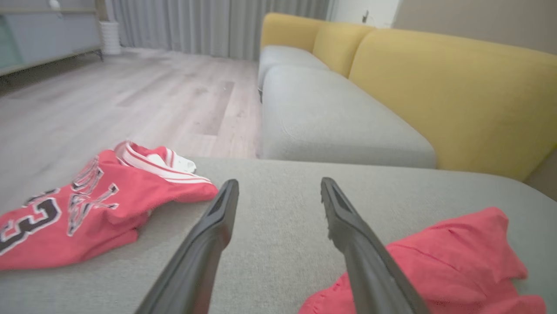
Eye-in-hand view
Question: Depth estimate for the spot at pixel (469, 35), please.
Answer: 0.986 metres

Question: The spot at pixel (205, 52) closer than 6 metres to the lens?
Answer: Yes

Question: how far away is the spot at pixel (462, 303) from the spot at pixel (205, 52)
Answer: 3.946 metres

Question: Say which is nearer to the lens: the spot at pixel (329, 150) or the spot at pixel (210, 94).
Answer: The spot at pixel (329, 150)

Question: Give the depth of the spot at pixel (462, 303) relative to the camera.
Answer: 0.203 metres

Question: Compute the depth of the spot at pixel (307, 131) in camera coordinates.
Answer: 0.665 metres

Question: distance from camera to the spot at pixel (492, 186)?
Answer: 0.488 metres

